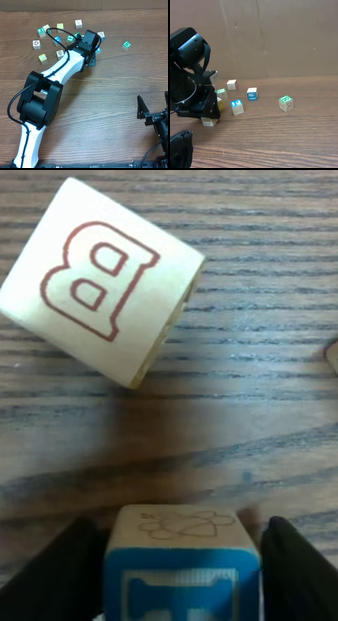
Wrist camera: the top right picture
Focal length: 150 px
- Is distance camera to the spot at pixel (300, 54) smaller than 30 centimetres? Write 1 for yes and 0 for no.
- 0
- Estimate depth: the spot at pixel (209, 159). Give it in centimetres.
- 32 centimetres
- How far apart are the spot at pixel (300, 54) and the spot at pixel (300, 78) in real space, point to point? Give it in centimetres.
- 10 centimetres
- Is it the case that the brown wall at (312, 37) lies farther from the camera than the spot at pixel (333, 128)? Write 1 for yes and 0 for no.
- 1
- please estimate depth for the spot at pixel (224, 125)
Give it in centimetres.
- 42 centimetres
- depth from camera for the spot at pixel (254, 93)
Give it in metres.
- 0.49 metres
